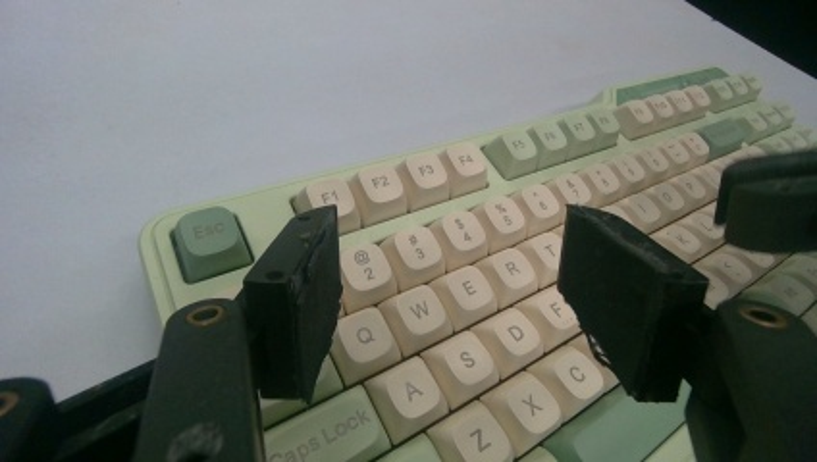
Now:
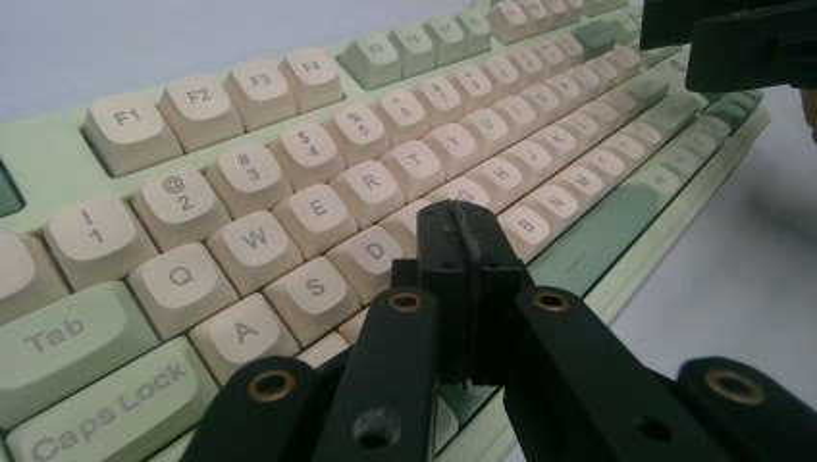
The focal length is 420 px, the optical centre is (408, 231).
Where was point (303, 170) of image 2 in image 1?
[457, 252]
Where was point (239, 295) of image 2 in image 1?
[402, 356]
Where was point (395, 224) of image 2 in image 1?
[533, 310]
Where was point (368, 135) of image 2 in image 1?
[511, 226]
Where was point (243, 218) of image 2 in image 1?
[410, 290]
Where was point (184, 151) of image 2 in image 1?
[362, 224]
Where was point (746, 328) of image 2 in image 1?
out of view
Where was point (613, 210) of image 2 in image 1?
hidden
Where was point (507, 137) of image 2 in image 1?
hidden
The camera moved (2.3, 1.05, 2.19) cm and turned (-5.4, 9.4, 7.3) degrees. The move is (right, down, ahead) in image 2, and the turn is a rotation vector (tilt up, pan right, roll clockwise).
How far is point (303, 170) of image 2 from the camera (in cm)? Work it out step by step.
Same point in image 1: (457, 252)
Lens distortion: small
Corrected for the turn = (457, 252) rotated by (5.4, -9.4, -7.3) degrees = (388, 210)
Shift in x = 388 - 303 = 85 px
Pixels from centre = 388 - 408 = -20 px
Depth = (focal length · move right - pixels from centre · move ahead) / shift = (420 · 2.3 - (-20) · 2.19) / 85 = (966 - (-43.8)) / 85 = 1009.8 / 85 = 11.9 cm
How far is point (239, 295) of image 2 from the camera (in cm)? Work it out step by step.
Same point in image 1: (402, 356)
Lens distortion: small
Corrected for the turn = (402, 356) rotated by (5.4, -9.4, -7.3) degrees = (347, 319)
Shift in x = 347 - 239 = 108 px
Pixels from centre = 347 - 408 = -61 px
Depth = (focal length · move right - pixels from centre · move ahead) / shift = (420 · 2.3 - (-61) · 2.19) / 108 = (966 - (-133.59)) / 108 = 1099.59 / 108 = 10.2 cm
